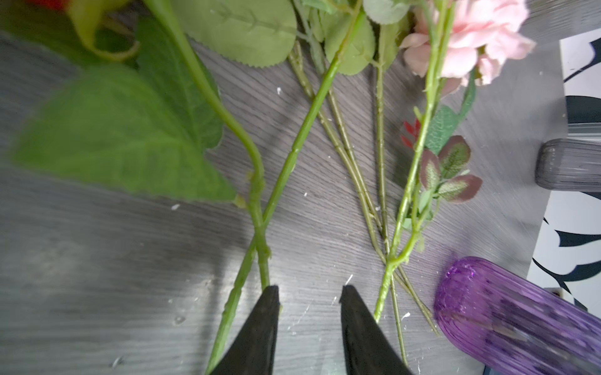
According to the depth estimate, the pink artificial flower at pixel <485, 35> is 121 mm from the camera.
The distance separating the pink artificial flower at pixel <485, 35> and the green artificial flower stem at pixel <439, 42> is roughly 39 mm.
